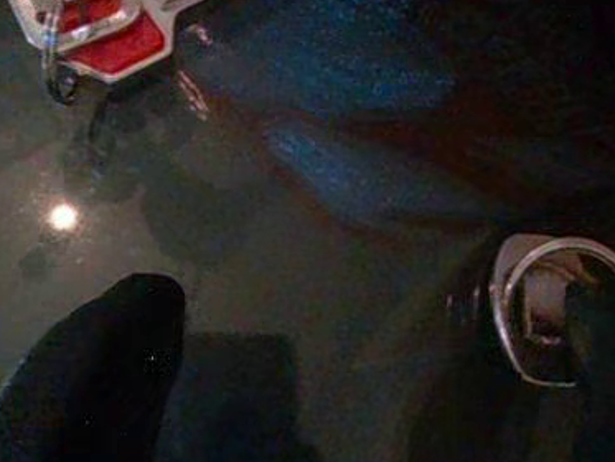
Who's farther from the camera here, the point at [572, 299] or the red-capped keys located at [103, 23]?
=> The red-capped keys located at [103, 23]
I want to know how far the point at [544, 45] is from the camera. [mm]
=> 139 mm
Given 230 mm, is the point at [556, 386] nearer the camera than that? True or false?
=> True
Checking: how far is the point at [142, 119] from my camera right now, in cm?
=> 13.0 cm
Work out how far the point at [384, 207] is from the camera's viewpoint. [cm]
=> 12.7 cm
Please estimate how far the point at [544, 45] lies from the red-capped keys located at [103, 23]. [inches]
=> 3.5 in
